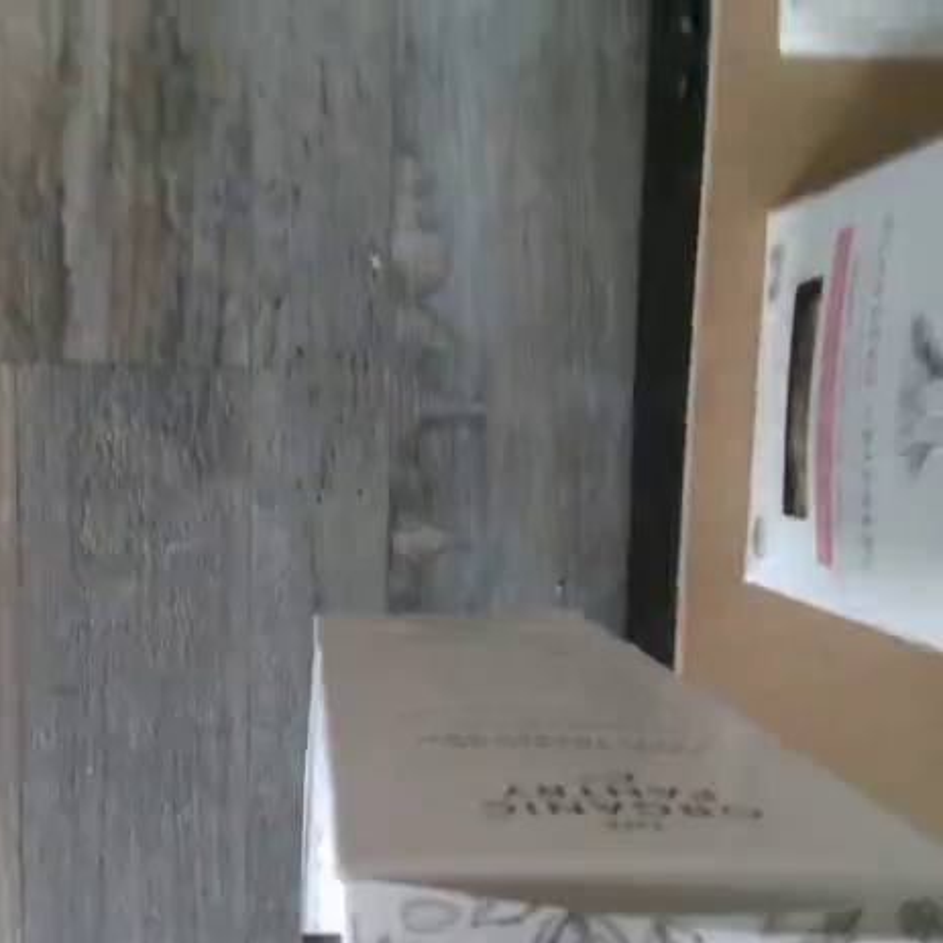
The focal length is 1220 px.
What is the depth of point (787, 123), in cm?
39.8
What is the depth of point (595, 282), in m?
0.47
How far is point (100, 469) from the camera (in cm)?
46.8
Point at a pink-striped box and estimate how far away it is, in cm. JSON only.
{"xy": [862, 408], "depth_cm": 32.8}
